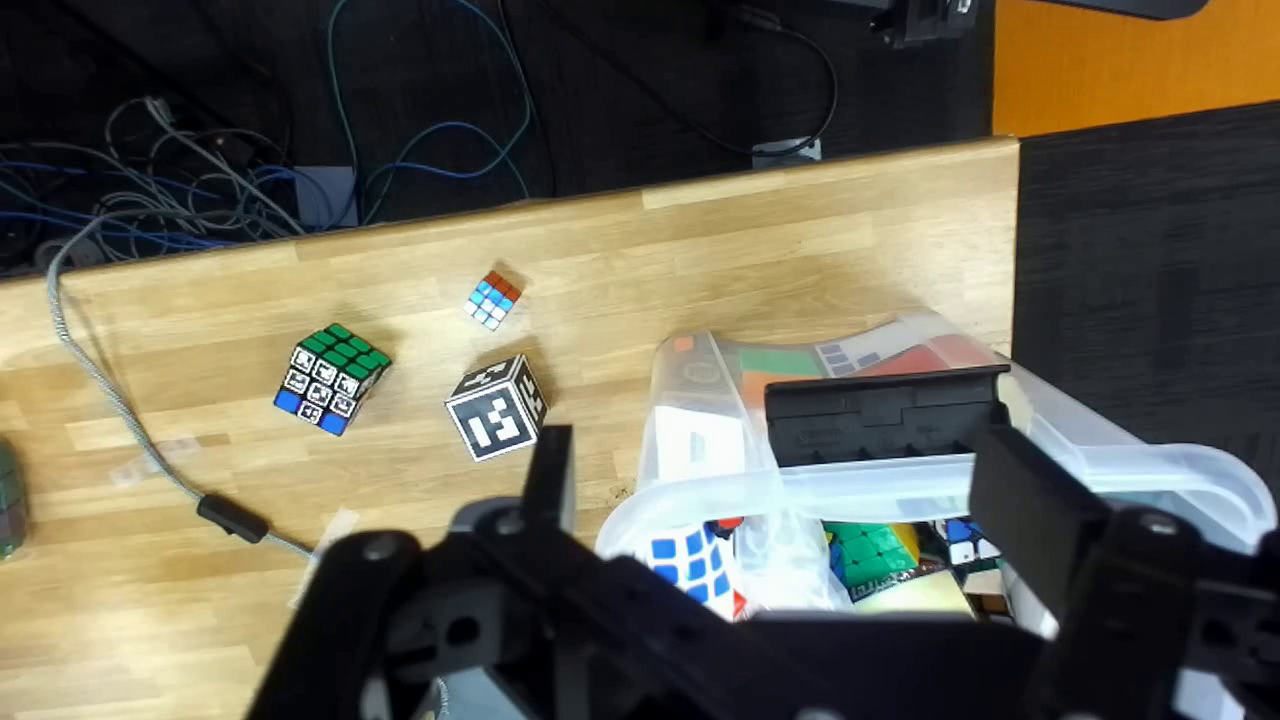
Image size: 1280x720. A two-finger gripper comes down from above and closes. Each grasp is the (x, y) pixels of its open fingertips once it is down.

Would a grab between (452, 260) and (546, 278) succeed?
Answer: No

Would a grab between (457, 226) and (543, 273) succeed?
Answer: No

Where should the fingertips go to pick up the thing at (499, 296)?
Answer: [[466, 278], [519, 318]]

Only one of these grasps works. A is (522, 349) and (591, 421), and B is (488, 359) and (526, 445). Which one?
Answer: B

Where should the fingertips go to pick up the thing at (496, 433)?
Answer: [[465, 366], [535, 437]]

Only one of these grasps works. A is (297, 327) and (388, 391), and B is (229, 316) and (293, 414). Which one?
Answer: A

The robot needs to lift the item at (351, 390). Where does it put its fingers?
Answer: [[285, 359], [381, 398]]

